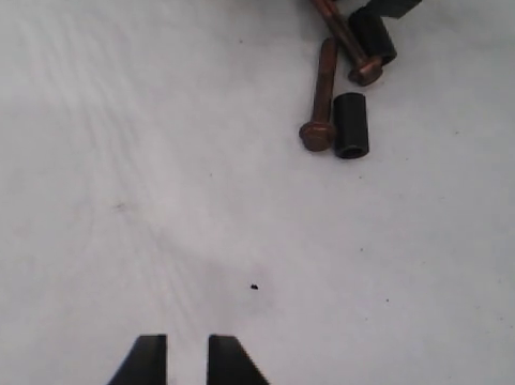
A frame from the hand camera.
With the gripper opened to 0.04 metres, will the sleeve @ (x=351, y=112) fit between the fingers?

Yep

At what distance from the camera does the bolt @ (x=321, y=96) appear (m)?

0.316 metres

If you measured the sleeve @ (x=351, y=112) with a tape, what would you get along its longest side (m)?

0.038 metres

